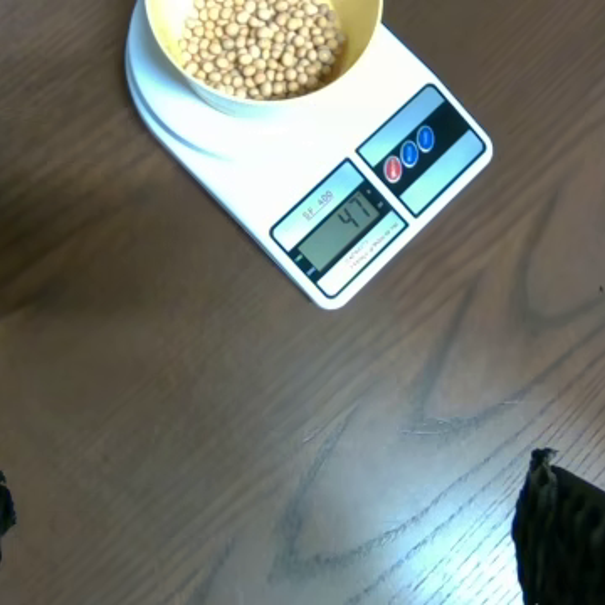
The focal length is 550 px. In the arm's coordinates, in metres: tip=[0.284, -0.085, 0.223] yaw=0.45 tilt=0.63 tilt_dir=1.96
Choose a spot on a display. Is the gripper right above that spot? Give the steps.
Display: at (347, 222)
Where the gripper would land: (248, 426)
Gap right in the image ≈ 0.057 m
Gap up in the image ≈ 0.120 m
Image right, in the arm's axes = (cos(yaw), sin(yaw)) = (cos(0.45), sin(0.45)) = (0.900, 0.435)
Image up, in the arm's axes = (-sin(yaw), cos(yaw)) = (-0.435, 0.900)
Move = gap right · image right + gap up · image up = 0.057 · (0.900, 0.435) + 0.120 · (-0.435, 0.900) = (-0.001, 0.133) m
Target = tip + move = (0.284, -0.085) + (-0.001, 0.133) = (0.283, 0.048) m
Distance to move = √((-0.001)² + 0.133²) = 0.133 m
Lined up (within 0.02 m)? 0.133 ≥ 0.02, so no
